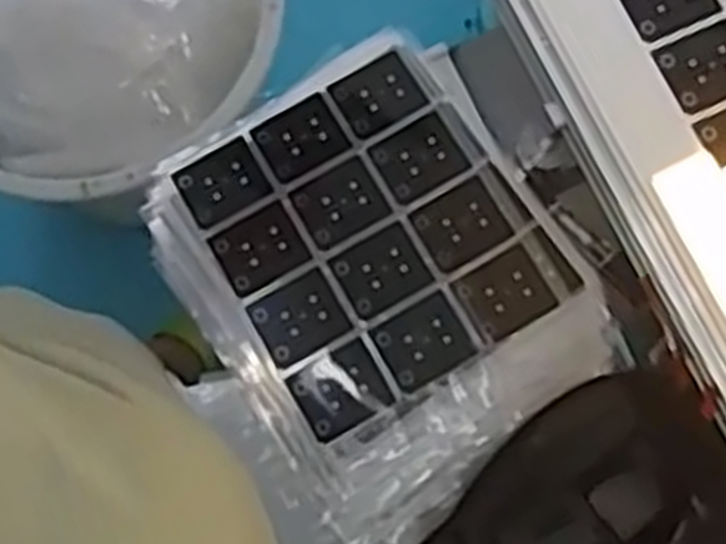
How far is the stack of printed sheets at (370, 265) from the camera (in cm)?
88.1
